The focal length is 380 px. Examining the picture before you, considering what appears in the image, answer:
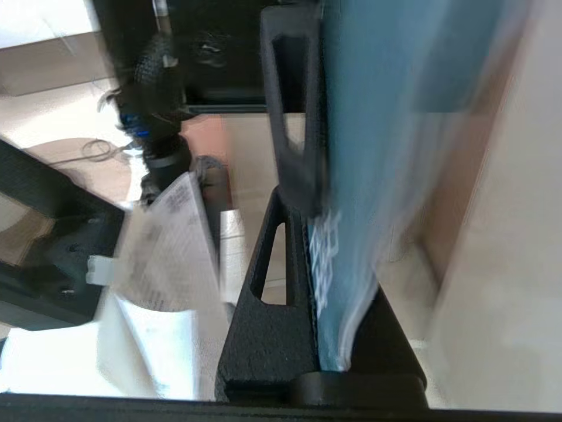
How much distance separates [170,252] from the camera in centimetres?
32.8

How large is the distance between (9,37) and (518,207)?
2.266m

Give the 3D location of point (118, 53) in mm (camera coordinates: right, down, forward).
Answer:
(-170, -164, 386)

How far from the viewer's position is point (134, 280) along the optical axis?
0.271 m

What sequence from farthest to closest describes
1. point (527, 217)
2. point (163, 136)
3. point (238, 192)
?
point (238, 192), point (163, 136), point (527, 217)

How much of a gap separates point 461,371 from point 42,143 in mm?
1861

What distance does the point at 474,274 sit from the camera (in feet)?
1.697

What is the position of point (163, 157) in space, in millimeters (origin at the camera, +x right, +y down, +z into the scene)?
(-170, -76, 536)

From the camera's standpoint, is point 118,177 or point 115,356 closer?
point 115,356

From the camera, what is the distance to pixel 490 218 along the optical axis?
451 millimetres

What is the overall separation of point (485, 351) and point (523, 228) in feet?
0.726

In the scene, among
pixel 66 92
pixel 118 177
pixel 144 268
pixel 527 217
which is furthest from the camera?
pixel 66 92

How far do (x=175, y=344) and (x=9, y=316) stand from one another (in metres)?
0.095

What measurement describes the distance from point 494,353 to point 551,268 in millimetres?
194

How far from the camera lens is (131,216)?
0.281 metres

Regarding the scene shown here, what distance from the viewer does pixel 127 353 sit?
0.799ft

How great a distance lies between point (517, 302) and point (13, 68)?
243.5 cm

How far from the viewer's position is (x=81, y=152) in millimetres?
1642

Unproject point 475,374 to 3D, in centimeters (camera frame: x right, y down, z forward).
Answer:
(28.9, 24.4, 57.9)

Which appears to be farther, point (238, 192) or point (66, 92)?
point (66, 92)

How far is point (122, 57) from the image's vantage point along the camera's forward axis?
38.9 cm

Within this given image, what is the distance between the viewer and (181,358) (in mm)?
238

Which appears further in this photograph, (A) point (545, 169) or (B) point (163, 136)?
(B) point (163, 136)
